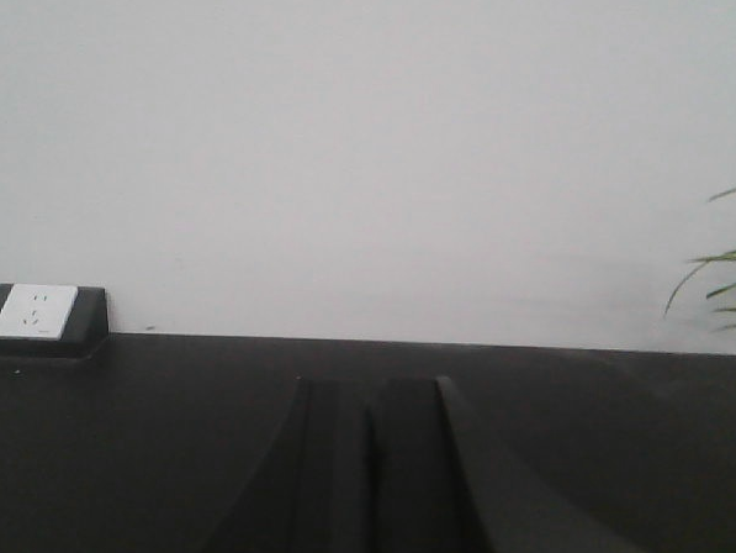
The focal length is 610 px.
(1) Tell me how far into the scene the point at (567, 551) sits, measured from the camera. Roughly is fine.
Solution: About 0.07 m
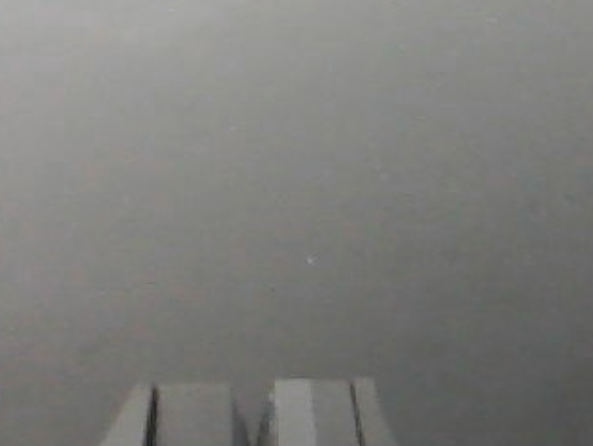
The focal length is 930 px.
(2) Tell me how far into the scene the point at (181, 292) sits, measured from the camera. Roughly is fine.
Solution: About 0.31 m
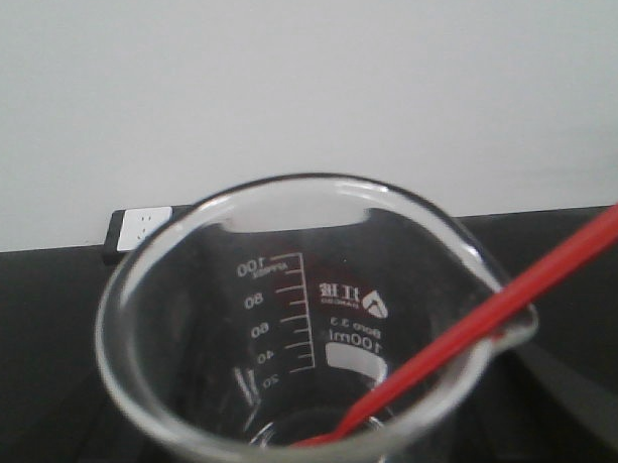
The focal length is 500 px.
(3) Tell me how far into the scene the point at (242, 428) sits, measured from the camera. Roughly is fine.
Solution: About 0.14 m
